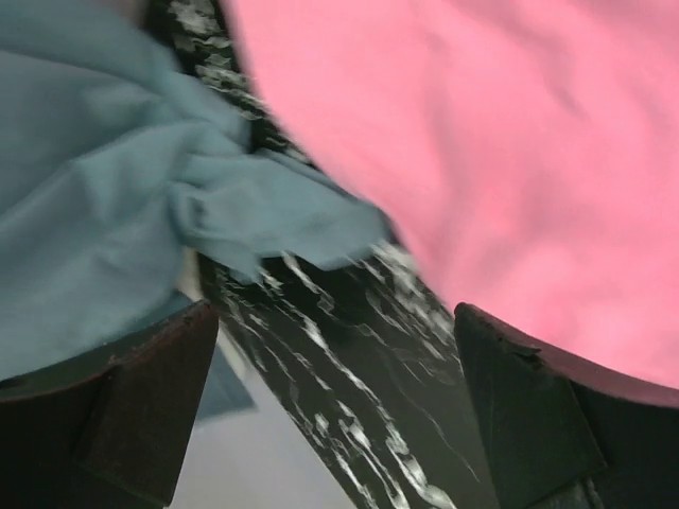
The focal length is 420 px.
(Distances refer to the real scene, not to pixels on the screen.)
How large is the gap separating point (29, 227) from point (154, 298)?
0.350 feet

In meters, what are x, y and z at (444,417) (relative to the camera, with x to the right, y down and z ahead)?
(0.086, 0.133, 0.344)

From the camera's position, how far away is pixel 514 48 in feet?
0.832

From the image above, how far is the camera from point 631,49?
0.725 feet

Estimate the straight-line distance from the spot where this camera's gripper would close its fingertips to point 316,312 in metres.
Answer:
0.258

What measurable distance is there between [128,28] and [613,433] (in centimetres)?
46.3

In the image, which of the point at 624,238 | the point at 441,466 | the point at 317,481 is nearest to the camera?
the point at 624,238

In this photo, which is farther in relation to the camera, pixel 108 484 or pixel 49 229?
pixel 49 229

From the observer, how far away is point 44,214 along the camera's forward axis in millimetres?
330

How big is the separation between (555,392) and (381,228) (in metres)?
0.257

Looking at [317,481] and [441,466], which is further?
[317,481]

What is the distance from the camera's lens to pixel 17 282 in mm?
299

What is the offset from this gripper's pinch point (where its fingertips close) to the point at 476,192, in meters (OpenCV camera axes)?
(0.092, -0.063, 0.125)

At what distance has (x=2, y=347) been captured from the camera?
0.279 meters

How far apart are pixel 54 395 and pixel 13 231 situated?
12.41 inches

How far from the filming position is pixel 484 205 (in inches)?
10.74

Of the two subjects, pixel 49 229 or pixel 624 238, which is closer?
pixel 624 238

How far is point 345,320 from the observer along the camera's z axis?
1.263 ft

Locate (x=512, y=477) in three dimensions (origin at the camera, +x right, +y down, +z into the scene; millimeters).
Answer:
(43, 54, 101)

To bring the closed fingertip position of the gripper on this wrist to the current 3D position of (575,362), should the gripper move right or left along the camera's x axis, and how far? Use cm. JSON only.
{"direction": "right", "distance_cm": 5.4}

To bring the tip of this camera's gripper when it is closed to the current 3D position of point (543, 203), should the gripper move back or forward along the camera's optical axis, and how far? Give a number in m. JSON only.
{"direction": "forward", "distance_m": 0.110}

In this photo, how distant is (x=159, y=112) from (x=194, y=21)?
9.9 centimetres

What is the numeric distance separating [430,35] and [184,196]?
0.256m

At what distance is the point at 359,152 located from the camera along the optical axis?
31.3 centimetres

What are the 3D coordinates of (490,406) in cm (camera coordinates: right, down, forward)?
(4.2, 4.2, 11.6)

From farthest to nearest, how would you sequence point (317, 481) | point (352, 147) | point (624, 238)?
point (317, 481), point (352, 147), point (624, 238)

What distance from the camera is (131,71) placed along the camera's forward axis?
0.397m
